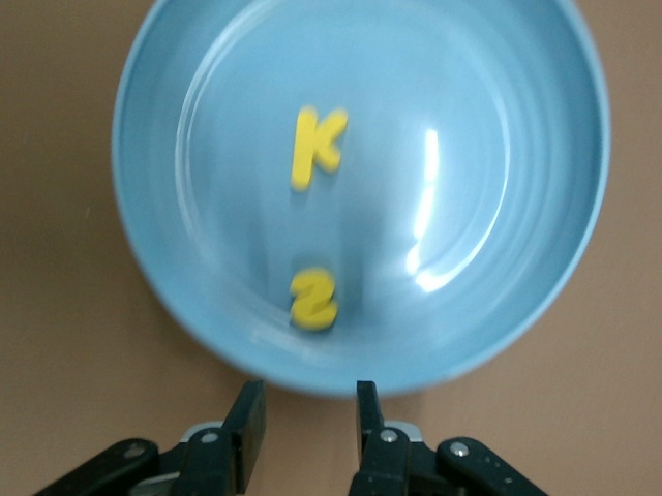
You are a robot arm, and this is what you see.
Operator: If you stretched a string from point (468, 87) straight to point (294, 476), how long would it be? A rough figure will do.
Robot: That's roughly 20cm.
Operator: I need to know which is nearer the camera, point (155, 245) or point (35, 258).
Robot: It looks like point (155, 245) is nearer.
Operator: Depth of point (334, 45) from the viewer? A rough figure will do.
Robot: Its depth is about 18cm.
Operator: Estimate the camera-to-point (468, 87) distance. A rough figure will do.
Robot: About 17cm.
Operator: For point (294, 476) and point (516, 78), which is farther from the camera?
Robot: Point (294, 476) is further.
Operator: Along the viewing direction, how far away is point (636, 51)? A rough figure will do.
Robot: 17cm or so.
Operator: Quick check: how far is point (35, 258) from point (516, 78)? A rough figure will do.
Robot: roughly 24cm
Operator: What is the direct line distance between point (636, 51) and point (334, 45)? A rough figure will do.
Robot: About 13cm.
